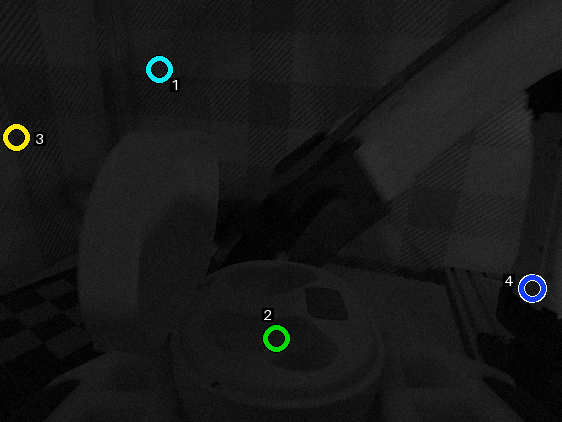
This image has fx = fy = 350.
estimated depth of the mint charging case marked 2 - 3 inches
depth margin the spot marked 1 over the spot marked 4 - 16 inches
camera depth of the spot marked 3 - 22 inches
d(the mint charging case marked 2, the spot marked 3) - 27 inches
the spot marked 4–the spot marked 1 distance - 30 inches
